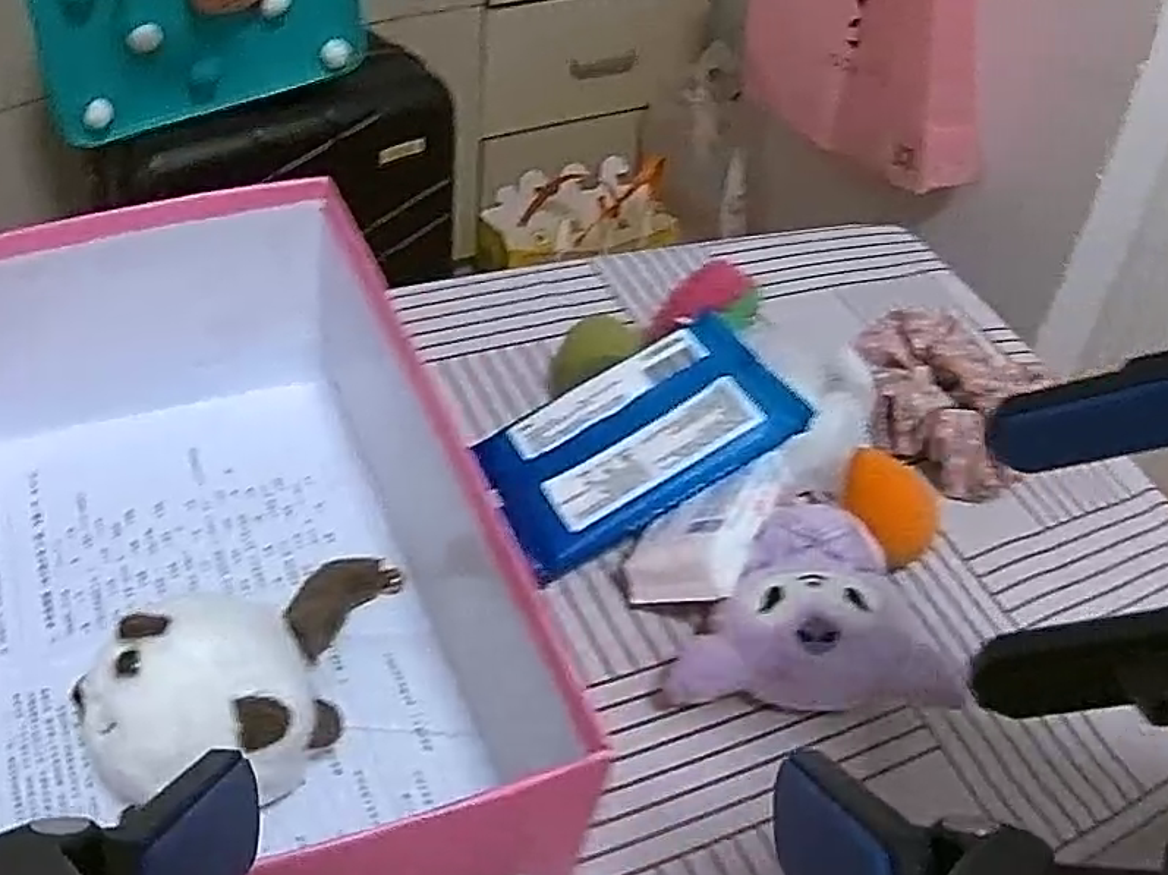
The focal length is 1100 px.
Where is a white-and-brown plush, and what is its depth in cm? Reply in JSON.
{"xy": [201, 704], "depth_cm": 30.8}
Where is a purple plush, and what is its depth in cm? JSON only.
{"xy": [802, 630], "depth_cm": 38.5}
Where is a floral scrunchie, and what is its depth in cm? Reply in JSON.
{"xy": [934, 389], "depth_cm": 48.6}
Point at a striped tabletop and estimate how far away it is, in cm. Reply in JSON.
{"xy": [693, 793], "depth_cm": 37.6}
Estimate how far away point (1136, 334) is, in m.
1.078
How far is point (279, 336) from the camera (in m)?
0.478
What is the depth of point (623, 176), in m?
1.440
